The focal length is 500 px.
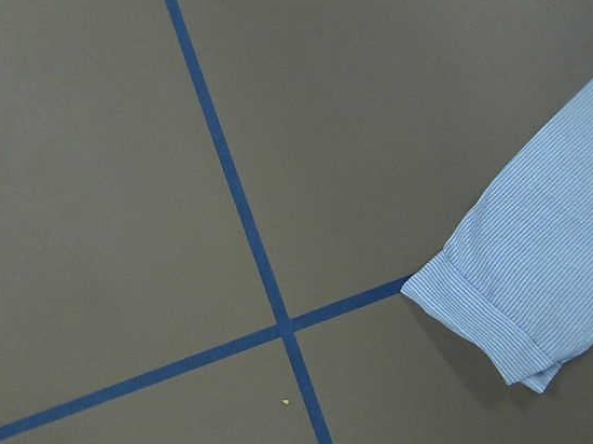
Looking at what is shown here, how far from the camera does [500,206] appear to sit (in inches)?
14.34

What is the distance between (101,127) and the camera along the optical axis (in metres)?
0.42

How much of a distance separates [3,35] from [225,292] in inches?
11.89

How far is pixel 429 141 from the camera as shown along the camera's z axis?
382mm

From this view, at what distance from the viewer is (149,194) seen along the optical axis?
40.2 cm

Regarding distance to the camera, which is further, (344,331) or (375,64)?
(375,64)

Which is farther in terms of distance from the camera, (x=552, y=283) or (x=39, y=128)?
(x=39, y=128)

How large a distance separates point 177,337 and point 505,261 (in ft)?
0.81

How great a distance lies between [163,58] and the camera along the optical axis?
0.42 metres

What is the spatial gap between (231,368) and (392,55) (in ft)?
0.89

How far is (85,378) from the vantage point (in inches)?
15.10

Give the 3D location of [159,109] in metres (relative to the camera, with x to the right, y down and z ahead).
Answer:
(-0.112, -0.092, 0.413)

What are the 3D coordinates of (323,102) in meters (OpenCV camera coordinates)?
(0.022, -0.094, 0.397)

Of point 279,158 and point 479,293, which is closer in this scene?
point 479,293

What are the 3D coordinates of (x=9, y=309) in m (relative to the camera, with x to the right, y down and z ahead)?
(-0.228, 0.070, 0.400)

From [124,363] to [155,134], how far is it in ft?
0.60

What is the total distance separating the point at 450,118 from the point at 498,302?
142mm

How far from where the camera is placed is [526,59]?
0.38 metres

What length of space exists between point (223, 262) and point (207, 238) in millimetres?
23

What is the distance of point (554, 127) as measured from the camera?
1.217 feet

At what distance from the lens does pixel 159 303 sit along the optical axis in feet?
1.27
